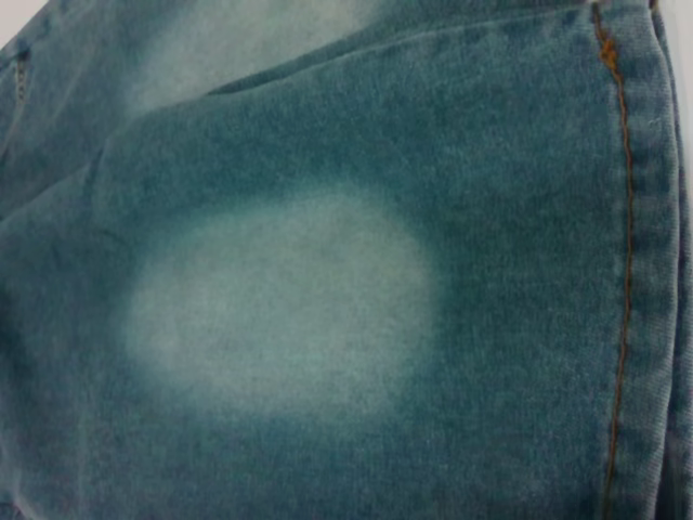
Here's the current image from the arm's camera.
Q1. Guess how far the spot at <180, 80> is from the lens. (Unit: centimetres)
A1. Approx. 33.6 centimeters

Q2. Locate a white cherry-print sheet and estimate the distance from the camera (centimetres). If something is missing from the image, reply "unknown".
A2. unknown

Q3. Give me the range from the camera to the spot at <658, 280>. (Unit: centimetres)
A3. Approx. 18.6 centimeters

Q4. At which pixel can you see the stitched hem, and how far away, in centimetres? If something is missing from the image, reply "unknown".
A4. <639, 272>, 18.9 centimeters

